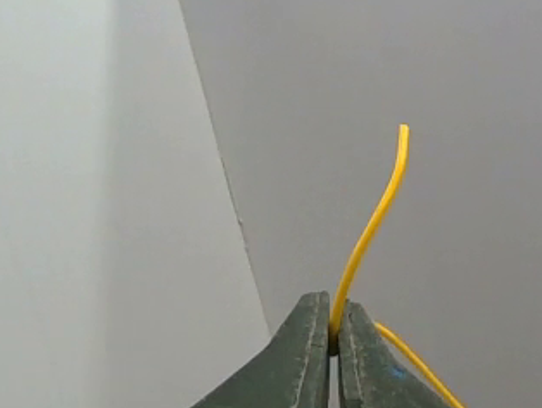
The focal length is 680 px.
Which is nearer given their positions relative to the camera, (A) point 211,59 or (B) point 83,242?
(B) point 83,242

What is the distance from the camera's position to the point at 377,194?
71.5 cm

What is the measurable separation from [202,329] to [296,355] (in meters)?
0.598

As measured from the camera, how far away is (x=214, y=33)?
736 millimetres

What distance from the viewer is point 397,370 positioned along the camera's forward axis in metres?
0.097

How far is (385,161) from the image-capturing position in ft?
2.305

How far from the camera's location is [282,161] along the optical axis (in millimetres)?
744

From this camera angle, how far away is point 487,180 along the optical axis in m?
0.671

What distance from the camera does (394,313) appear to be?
743mm

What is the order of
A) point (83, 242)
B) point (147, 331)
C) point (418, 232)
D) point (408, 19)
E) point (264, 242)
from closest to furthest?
point (83, 242) < point (147, 331) < point (408, 19) < point (418, 232) < point (264, 242)

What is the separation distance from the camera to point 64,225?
54.9 cm

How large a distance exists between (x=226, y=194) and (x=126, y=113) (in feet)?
0.569

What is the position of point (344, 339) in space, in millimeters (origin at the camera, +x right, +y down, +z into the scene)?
(13, 23, 115)

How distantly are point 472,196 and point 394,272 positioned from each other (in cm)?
12.0

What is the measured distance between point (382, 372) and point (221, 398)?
24mm

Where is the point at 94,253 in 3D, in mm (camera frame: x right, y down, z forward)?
(-144, 41, 573)

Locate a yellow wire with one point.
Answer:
[371,223]
